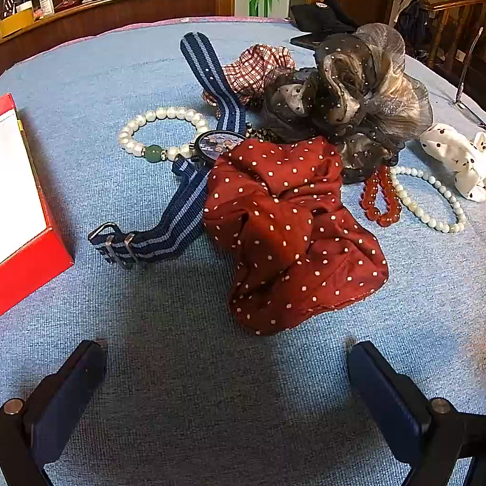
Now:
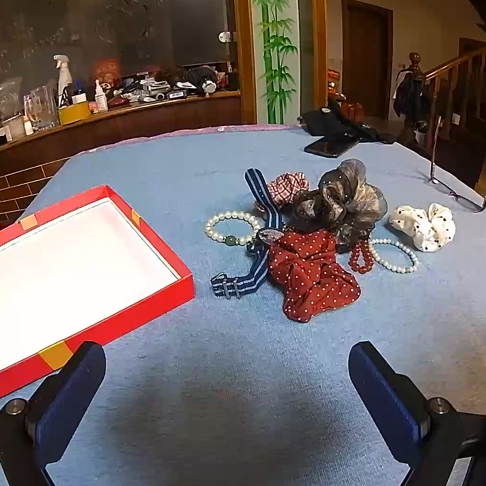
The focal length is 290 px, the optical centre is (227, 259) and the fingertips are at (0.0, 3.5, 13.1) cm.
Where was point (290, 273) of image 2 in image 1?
[243, 231]
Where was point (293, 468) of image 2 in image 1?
out of view
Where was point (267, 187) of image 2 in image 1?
[222, 66]
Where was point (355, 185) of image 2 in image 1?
[385, 67]
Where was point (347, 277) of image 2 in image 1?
[366, 242]
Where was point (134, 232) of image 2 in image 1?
[24, 151]
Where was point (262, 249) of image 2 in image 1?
[201, 169]
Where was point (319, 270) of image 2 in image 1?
[310, 224]
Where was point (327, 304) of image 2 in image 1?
[322, 301]
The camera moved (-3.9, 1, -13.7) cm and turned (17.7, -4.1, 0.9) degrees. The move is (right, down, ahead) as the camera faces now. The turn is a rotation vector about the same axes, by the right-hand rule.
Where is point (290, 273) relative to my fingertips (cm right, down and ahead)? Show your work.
In image 1: (243, 231)
Lens distortion: small
With the camera's turn undone = (243, 231) rotated by (-17.7, 4.1, -0.9) degrees = (265, 321)
Shift in y = 321 - 273 = 48 px
Pixels from centre = 321 - 259 = 62 px
Depth = (focal length * move down - pixels from centre * move ahead) / shift = (290 * 1 - 62 * (-13.7)) / 48 = (290 - (-849.4)) / 48 = 1139.4 / 48 = 23.7 cm
Right of the camera = (x - centre x) * depth / focal length = (290 - 227) * 23.7 / 290 = 5.1 cm
Down from the camera = (y - centre y) * depth / focal length = (273 - 259) * 23.7 / 290 = 1.1 cm
From the fingertips = (right, down, depth) - fingertips = (5.1, 1.1, 23.7) - (0.0, 3.5, 13.1) = (5.1, -2.4, 10.6) cm
Would the fingertips close on that exact spot? no
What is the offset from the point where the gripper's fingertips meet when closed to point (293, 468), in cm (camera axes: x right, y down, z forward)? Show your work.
In image 1: out of view, so can't triangulate
Depth: about 14.5 cm
Right of the camera: about 4.2 cm
Down from the camera: about 13.2 cm
From the fingertips = (right, down, depth) - fingertips = (4.2, 13.2, 14.5) - (0.0, 3.5, 13.1) = (4.2, 9.7, 1.4) cm
Would the fingertips close on that exact spot? no
